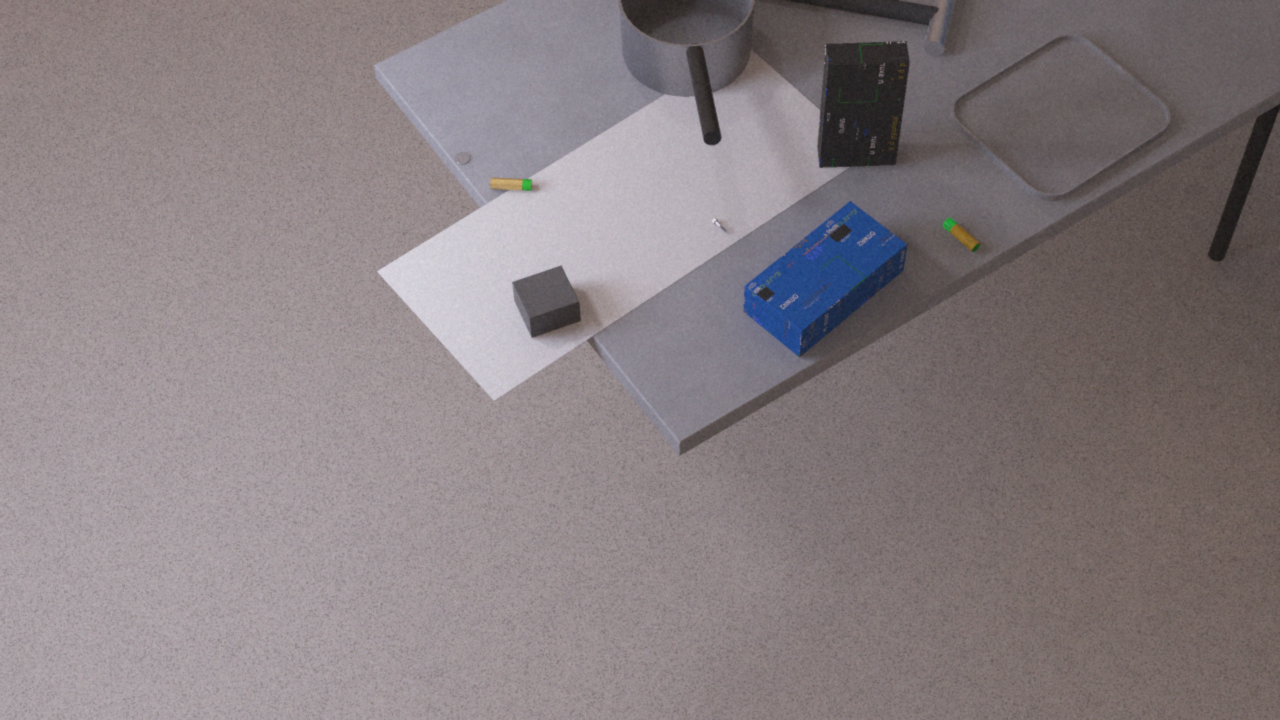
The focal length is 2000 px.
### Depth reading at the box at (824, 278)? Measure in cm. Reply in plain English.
Around 230 centimetres.

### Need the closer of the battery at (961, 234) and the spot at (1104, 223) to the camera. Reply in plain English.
The battery at (961, 234) is closest.

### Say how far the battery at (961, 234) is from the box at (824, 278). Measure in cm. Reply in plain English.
Around 20 centimetres.

